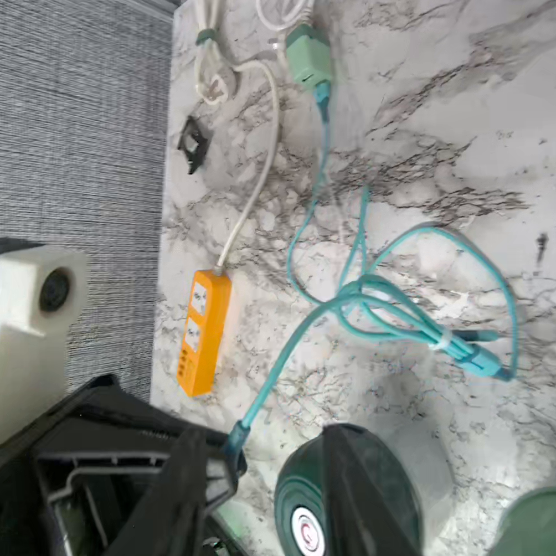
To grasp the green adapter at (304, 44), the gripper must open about 4.2 centimeters.
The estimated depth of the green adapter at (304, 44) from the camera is 35.1 centimeters.
